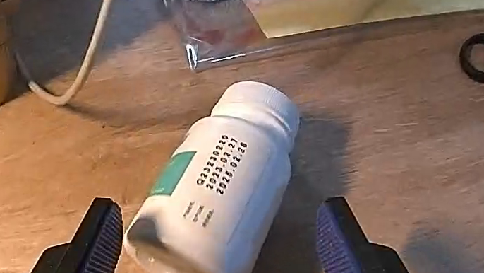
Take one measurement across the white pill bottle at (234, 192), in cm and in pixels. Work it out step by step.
Actual span ≈ 4.0 cm
Endpoints: (169, 160), (276, 213)
Apparent span = √((276 − 169)² + (213 − 160)²) = 119 px
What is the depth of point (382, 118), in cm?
20.1
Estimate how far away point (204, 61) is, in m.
0.23
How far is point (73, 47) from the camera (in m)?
0.24
